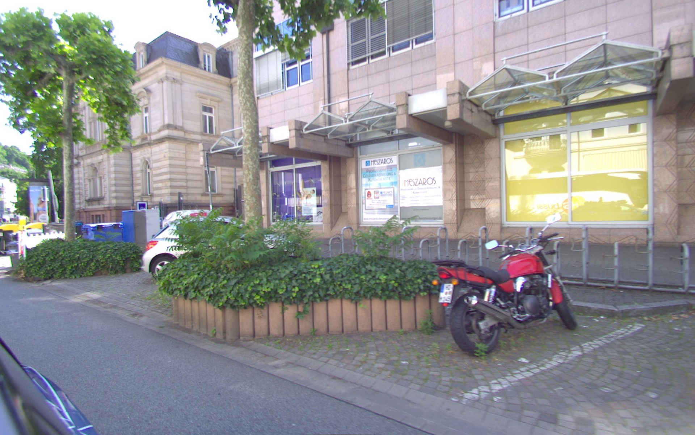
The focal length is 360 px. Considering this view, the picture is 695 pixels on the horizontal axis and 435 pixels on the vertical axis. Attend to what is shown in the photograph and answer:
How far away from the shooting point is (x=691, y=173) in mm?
9003

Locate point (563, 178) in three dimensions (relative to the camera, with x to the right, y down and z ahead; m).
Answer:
(6.53, -1.08, 10.68)

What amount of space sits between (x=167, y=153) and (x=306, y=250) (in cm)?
2412

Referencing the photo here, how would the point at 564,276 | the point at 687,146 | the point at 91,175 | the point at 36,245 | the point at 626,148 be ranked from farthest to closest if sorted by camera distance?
the point at 91,175 > the point at 36,245 > the point at 626,148 > the point at 687,146 > the point at 564,276

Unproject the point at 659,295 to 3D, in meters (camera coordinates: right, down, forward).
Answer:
(4.34, 1.05, 4.94)

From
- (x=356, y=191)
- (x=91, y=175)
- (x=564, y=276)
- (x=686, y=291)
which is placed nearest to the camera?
(x=564, y=276)

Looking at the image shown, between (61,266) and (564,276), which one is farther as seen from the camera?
(61,266)

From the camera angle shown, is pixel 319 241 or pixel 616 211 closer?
pixel 319 241

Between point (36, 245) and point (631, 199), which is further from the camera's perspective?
point (36, 245)

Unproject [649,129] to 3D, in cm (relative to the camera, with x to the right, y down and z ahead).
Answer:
(806, -221, 949)

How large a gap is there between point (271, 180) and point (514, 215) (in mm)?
11052

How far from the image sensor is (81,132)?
11472mm

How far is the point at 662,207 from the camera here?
8791 millimetres

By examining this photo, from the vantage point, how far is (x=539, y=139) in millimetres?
11071

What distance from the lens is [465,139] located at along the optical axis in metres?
12.4

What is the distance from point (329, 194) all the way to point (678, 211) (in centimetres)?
1078

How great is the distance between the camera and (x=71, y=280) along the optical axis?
9512 mm

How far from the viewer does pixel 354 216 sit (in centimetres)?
1440

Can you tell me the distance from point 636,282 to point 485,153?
23.0 feet

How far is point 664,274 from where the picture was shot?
6.06 m

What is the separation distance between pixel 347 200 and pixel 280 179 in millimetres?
4309

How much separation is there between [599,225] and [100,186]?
33931 millimetres

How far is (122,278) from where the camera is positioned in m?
9.39
